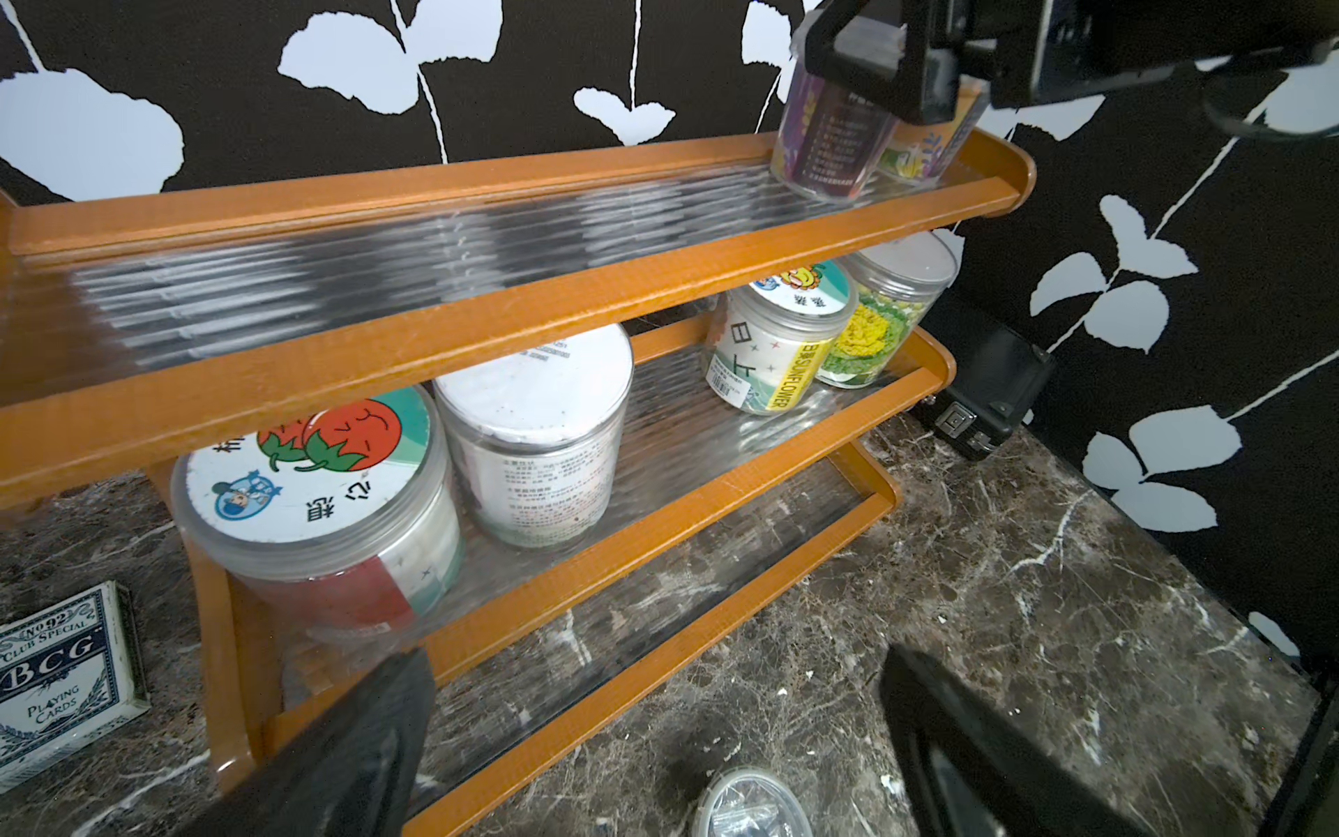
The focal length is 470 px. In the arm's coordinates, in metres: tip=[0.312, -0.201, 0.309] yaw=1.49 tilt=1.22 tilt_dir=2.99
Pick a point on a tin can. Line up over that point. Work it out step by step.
Tin can: pixel (778, 321)
Going straight down, the gripper lands at: (581, 810)
Error right in the picture ≈ 0.084 m
Error up in the picture ≈ 0.198 m
Picture right, in the arm's axes = (cos(yaw), sin(yaw)) = (cos(1.49), sin(1.49)) = (0.081, 0.997)
Picture up, in the arm's axes = (-sin(yaw), cos(yaw)) = (-0.997, 0.081)
Move = error right × picture right + error up × picture up = 0.084 × (0.081, 0.997) + 0.198 × (-0.997, 0.081) = (-0.191, 0.100) m
Goal = tip + move = (0.312, -0.201) + (-0.191, 0.100) = (0.121, -0.101) m
Distance to move = √((-0.191)² + 0.100²) = 0.216 m
Lined up to begin with (within 0.02 m)? 0.216 ≥ 0.02, so no
